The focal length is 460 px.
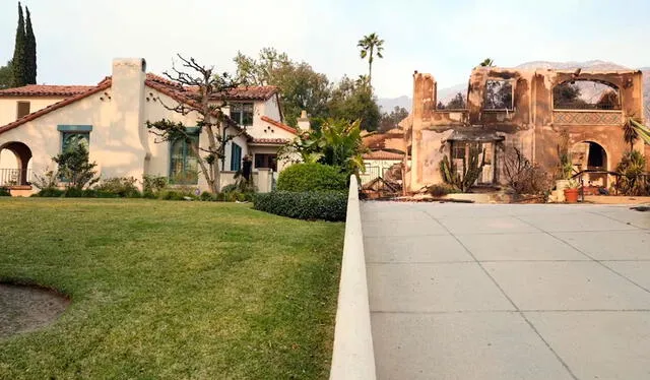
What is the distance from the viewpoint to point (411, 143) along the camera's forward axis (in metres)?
23.1

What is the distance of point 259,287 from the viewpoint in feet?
16.9

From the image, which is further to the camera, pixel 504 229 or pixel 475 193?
pixel 475 193

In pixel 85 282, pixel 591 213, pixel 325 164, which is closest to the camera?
pixel 85 282

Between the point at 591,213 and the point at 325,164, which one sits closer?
the point at 591,213

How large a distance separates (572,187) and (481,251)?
35.3 feet

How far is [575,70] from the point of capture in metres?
22.1

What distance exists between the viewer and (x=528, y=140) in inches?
867

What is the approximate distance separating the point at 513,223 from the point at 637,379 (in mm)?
5555

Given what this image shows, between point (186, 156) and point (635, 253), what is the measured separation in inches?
704

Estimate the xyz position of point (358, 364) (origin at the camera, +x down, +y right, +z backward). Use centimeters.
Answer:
(80, 15, -212)

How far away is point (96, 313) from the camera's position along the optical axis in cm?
424

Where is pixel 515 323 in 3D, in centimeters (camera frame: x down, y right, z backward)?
(112, 159, -386)

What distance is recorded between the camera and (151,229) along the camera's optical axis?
8531 mm

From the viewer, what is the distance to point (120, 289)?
492cm

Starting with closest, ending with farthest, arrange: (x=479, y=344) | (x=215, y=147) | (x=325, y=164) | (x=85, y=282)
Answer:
(x=479, y=344) < (x=85, y=282) < (x=325, y=164) < (x=215, y=147)

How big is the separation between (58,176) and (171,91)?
5.96 metres

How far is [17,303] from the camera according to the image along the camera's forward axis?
4.74 meters

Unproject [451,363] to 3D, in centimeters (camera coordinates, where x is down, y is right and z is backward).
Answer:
(122, 89, -326)

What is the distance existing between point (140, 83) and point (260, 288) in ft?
59.0

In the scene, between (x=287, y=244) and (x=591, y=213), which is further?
(x=591, y=213)

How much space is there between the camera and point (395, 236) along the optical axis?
7.47 m

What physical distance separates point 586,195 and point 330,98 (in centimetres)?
3297
